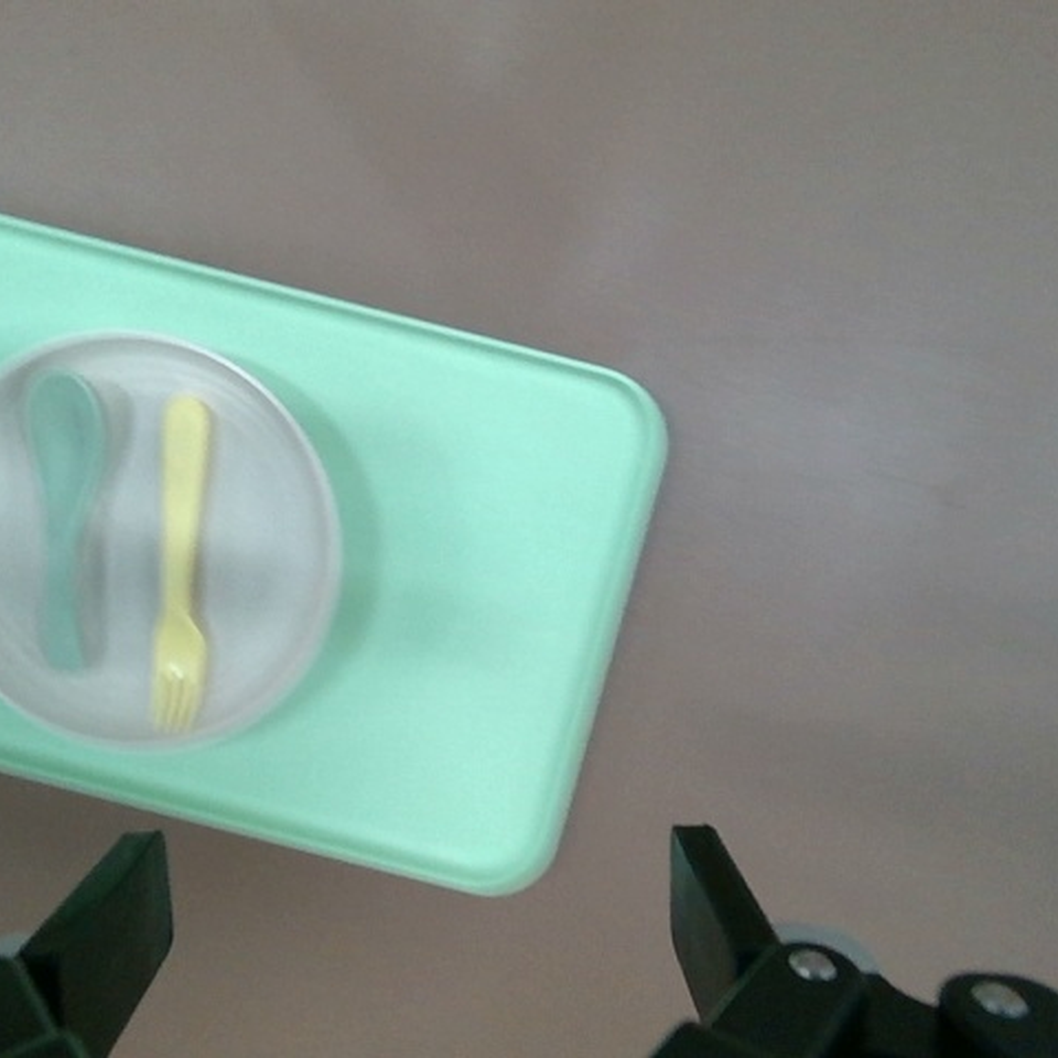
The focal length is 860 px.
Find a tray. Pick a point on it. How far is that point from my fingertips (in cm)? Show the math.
Where the fingertips would meet: at (420, 843), depth ≈ 16.4 cm
Tray: at (494, 468), depth ≈ 41.3 cm
Forward = object depth − fingertip depth = 41.3 − 16.4 = 24.9 cm
Right of the fingertips ≈ 1.9 cm
Down from the fingertips ≈ -9.1 cm
Total distance = √(forward² + right² + down²) = √(24.9² + 1.9² + (-9.1)²) = 26.6 cm
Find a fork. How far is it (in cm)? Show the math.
Pixel: (179, 644)
Edge pixels: (178, 730), (184, 396)
Span in the image = √((184 − 178)² + (730 − 396)²) = 334 px
Physical span ≈ 16.6 cm
Depth = focal length × physical span ÷ span in the image = 860 × 16.6 ÷ 334 = 42.7 cm
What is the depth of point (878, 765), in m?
0.425
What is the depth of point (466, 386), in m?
0.409
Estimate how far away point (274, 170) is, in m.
0.402
